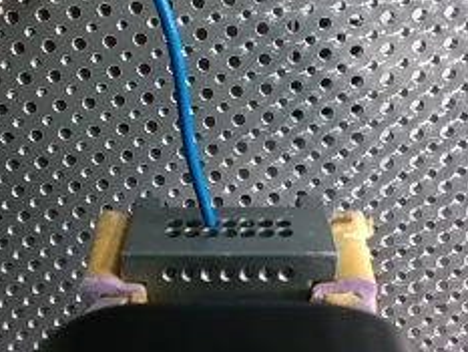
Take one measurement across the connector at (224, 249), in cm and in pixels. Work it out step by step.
Actual span ≈ 4.1 cm
Edges: (117, 249), (336, 249)
Span in the image = 336 - 117 = 219 px
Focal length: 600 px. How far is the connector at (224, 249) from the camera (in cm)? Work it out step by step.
Distance from the camera = focal length * actual span / span in the image = 600 * 4.1 / 219 = 11.2 cm
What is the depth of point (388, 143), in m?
0.41
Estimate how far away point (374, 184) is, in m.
0.43
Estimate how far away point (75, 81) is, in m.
0.40
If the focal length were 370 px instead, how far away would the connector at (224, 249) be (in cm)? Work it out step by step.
Distance from the camera = focal length * actual span / span in the image = 370 * 4.1 / 219 = 6.9 cm
